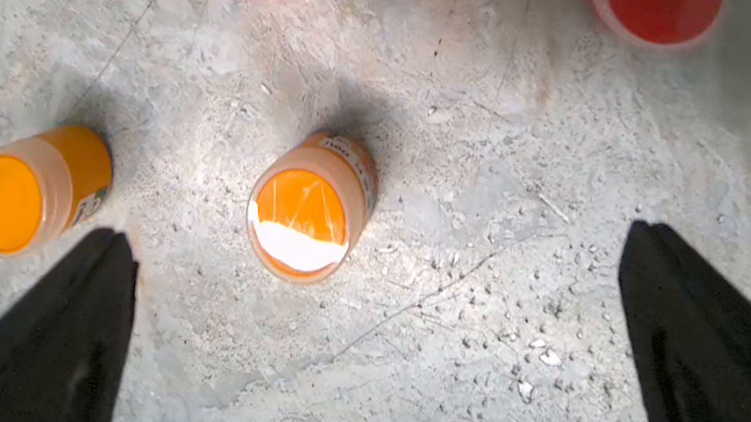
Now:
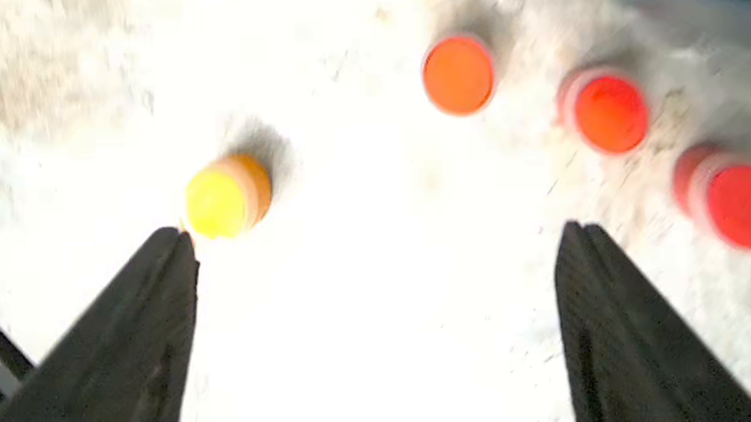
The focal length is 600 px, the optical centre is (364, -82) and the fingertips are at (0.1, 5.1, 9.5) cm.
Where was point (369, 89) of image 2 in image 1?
out of view
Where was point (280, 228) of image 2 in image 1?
[125, 202]
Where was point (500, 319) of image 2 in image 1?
[409, 231]
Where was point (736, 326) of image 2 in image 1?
[714, 150]
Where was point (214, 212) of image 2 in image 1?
[2, 218]
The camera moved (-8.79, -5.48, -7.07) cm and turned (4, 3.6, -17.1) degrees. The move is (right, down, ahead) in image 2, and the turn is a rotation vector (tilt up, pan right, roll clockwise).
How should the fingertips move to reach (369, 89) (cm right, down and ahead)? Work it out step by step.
Match in image 1: out of view, so can't triangulate
Depth by eye: about 28.8 cm
Right of the camera: about 0.2 cm
Down from the camera: about 7.6 cm
Offset = (right, down, depth) - fingertips = (0.2, 7.6, 28.8) - (0.1, 5.1, 9.5) = (0.1, 2.5, 19.3) cm
Would the fingertips close on that exact spot? no
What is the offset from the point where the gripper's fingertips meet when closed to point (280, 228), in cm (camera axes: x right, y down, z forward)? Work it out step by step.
Match in image 1: (125, 202)
Lens distortion: small
Without the rotation = (125, 202) rotated by (-4, -3.6, 17.1) degrees = (-13, 169)
Parallax in x = -13 - 280 = -293 px
Pixels from centre = -13 - 364 = -377 px
Depth = (focal length * move right - pixels from centre * move ahead) / parallax = (600 * (-8.79) - (-377) * (-7.07)) / (-293) = (-5274 - 2665.39) / (-293) = -7939.39 / (-293) = 27.1 cm
Right of the camera: about -3.8 cm
Down from the camera: about 13.1 cm
Offset = (right, down, depth) - fingertips = (-3.8, 13.1, 27.1) - (0.1, 5.1, 9.5) = (-3.9, 8.0, 17.6) cm
Would the fingertips close on that exact spot? no
